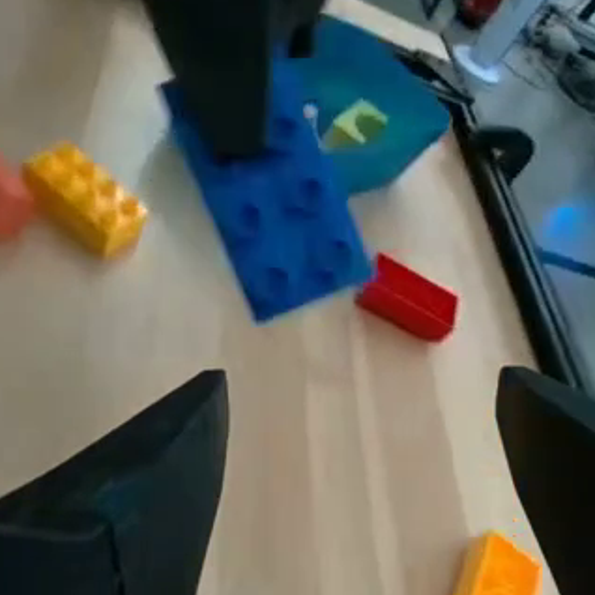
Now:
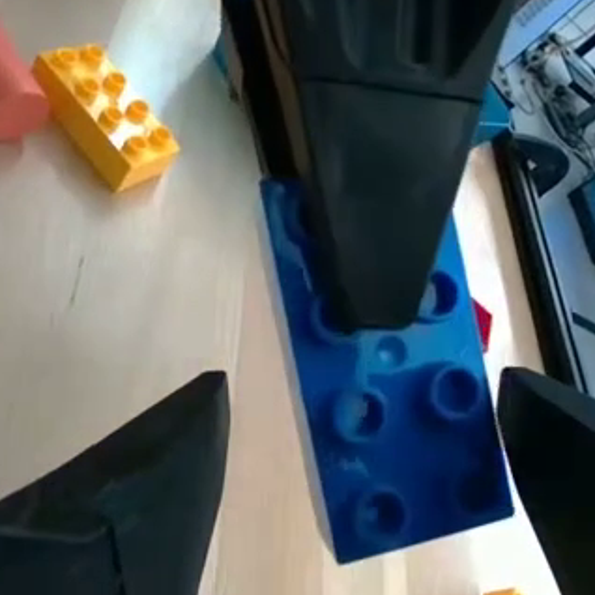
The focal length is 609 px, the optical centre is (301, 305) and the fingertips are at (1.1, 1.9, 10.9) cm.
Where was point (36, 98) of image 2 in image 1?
[26, 199]
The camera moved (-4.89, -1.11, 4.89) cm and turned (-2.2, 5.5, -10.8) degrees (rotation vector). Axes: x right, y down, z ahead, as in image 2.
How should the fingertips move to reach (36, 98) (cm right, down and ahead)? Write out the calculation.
Match in image 1: (26, 199)
Lens distortion: small
Without the rotation = (26, 199) rotated by (2.2, -5.5, 10.8) degrees = (-21, 111)
Parallax in x = -21 - 36 = -57 px
Pixels from centre = -21 - 301 = -322 px
Depth = (focal length * move right - pixels from centre * move ahead) / parallax = (609 * (-4.89) - (-322) * 4.89) / (-57) = (-2978.01 - (-1574.58)) / (-57) = -1403.43 / (-57) = 24.6 cm
Right of the camera = (x - centre x) * depth / focal length = (36 - 301) * 24.6 / 609 = -10.7 cm
Down from the camera = (y - centre y) * depth / focal length = (98 - 305) * 24.6 / 609 = -8.4 cm
Offset = (right, down, depth) - fingertips = (-10.7, -8.4, 24.6) - (1.1, 1.9, 10.9) = (-11.8, -10.3, 13.7) cm
Between the fingers? no
